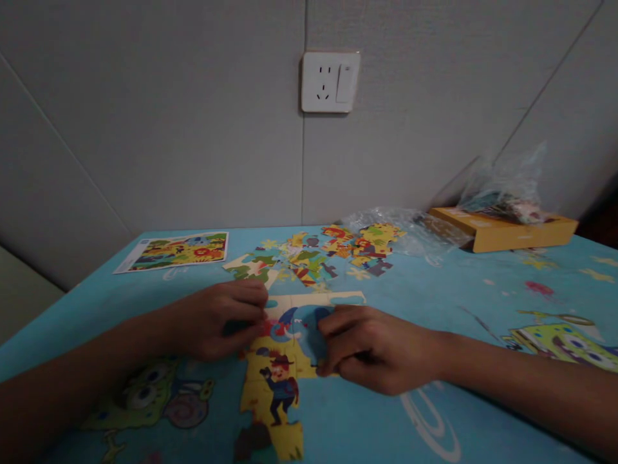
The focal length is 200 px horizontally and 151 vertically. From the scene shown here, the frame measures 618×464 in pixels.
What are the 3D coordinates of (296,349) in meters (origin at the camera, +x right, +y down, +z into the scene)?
(-0.014, 0.169, 0.218)

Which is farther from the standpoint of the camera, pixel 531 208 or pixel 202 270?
pixel 531 208

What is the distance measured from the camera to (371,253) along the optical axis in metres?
0.377

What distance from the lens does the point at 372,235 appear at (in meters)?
0.420

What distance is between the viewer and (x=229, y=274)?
0.319 meters

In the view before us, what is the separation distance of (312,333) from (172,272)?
25.8cm

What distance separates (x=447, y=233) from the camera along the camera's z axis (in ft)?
1.369

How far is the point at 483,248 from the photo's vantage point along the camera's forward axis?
0.400 m

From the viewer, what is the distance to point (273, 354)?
0.212m

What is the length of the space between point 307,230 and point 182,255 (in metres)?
0.265

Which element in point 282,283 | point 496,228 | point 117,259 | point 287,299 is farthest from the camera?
point 496,228

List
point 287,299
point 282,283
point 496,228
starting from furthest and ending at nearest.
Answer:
1. point 496,228
2. point 282,283
3. point 287,299

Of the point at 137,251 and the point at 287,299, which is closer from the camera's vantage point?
the point at 287,299

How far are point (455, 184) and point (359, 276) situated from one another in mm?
367

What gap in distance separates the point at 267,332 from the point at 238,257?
18.0cm

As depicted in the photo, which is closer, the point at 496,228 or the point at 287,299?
the point at 287,299

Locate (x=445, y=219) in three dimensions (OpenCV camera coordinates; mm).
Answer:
(280, -33, 430)

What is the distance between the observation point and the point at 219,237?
0.422 meters

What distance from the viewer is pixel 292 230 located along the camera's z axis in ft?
1.547

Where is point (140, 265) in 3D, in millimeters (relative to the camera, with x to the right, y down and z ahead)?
(-302, 79, 337)

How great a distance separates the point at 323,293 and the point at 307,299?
0.027m

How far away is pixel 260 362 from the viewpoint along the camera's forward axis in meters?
0.203

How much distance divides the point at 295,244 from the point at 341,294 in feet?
0.546
